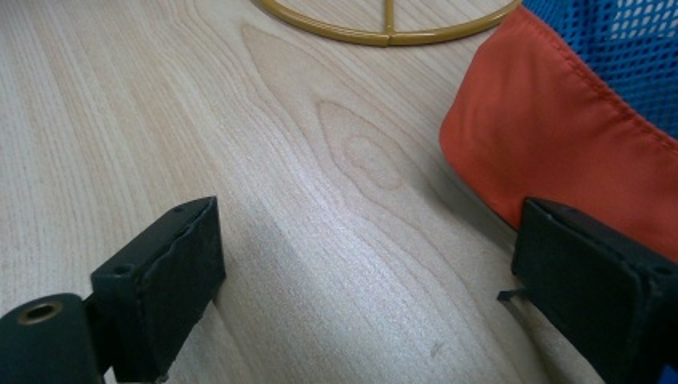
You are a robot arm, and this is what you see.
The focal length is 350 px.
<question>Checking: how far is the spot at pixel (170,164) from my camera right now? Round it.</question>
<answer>12 centimetres.</answer>
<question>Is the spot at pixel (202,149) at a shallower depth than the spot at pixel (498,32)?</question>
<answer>No.</answer>
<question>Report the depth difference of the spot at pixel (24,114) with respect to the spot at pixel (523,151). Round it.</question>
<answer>4 centimetres.</answer>
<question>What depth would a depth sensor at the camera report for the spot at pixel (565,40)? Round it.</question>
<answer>8 centimetres.</answer>
